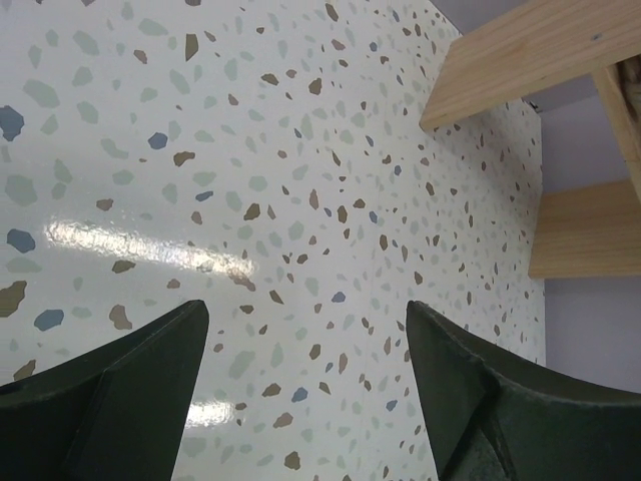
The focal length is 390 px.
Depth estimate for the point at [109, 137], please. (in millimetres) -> 275
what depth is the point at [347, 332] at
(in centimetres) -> 40.8
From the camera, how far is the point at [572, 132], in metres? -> 0.825
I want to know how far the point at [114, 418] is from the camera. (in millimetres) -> 81
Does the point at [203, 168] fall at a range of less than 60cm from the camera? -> Yes
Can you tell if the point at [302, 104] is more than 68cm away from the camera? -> No
